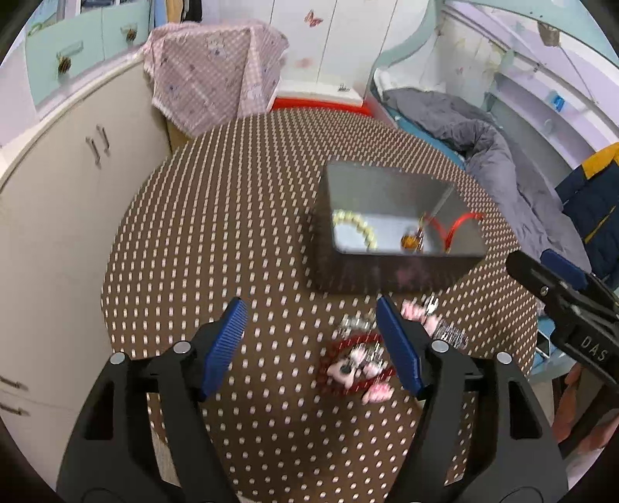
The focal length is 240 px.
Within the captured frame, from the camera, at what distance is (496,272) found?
24.6cm

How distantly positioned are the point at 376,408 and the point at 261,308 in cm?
12.2

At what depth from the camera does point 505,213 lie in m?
0.597

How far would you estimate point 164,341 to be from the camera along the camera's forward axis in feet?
0.487

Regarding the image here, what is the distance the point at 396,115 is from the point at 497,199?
0.822m

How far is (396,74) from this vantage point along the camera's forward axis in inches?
53.67

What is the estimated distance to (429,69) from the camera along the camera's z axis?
1.317m

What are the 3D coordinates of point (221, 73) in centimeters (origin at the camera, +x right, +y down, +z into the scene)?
(-36.5, -68.0, 75.1)

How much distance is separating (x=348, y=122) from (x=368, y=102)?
1400mm

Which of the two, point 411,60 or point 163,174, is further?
point 411,60

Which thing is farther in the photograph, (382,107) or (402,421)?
(382,107)

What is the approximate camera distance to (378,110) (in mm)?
1345

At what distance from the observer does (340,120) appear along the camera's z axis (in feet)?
1.287

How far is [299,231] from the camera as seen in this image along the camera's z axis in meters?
0.233

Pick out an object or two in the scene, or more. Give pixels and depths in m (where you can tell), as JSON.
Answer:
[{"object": "pale green bead bracelet", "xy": [358, 228]}, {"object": "cream cabinet", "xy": [58, 186]}, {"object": "silver metal tin", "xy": [391, 279], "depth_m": 0.180}, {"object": "red string bracelet", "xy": [443, 233]}]

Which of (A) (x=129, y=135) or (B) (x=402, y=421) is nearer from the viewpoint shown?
(B) (x=402, y=421)

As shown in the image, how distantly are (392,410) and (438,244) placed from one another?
18.0cm

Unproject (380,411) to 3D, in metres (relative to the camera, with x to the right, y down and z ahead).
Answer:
(0.054, 0.132, 0.143)
